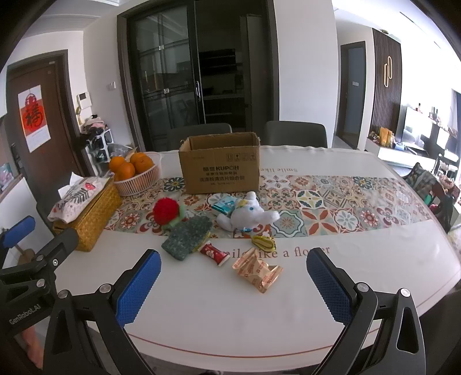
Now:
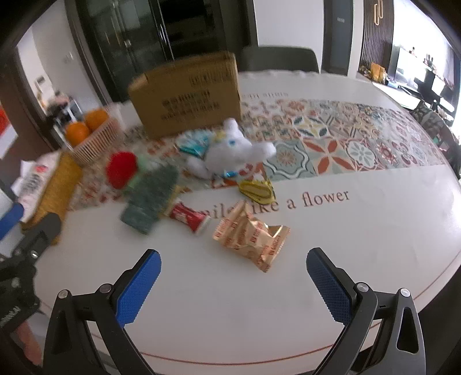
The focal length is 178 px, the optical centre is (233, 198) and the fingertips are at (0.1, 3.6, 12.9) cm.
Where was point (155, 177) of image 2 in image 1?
[194, 223]
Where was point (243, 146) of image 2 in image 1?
[258, 211]
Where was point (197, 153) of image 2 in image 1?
[225, 211]
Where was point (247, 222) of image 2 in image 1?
[255, 260]
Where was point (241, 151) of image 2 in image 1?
[256, 215]
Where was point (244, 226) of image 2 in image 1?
[253, 263]
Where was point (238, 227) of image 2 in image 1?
[249, 263]
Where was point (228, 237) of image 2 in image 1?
[241, 268]
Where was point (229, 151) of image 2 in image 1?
[248, 214]
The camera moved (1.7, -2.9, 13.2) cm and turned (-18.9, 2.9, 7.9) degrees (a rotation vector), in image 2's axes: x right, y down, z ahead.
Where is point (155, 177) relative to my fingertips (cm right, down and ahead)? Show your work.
Same point in image 1: (194, 223)
Lens distortion: too large to triangulate
Estimated depth: about 28.5 cm
Right of the camera: about -13.4 cm
Down from the camera: about -3.6 cm
From the fingertips = (right, down, depth) - fingertips = (-13.4, -3.6, 28.5) - (0.1, 3.6, 12.9) = (-13.5, -7.2, 15.6) cm
If I closed now, would that point be between the fingertips? no
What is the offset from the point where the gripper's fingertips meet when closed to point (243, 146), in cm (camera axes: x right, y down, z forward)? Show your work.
Same point in image 1: (258, 211)
Lens distortion: small
With the camera's turn undone = (258, 211) rotated by (18.9, -2.9, -7.9) degrees = (247, 148)
Disparity in x = 247 - 243 = 4 px, too small to triangulate
Estimated depth: about 26.0 cm
Right of the camera: about 1.6 cm
Down from the camera: about -7.9 cm
From the fingertips = (right, down, depth) - fingertips = (1.6, -7.9, 26.0) - (0.1, 3.6, 12.9) = (1.5, -11.5, 13.1) cm
If I closed now, would that point be between the fingertips? no
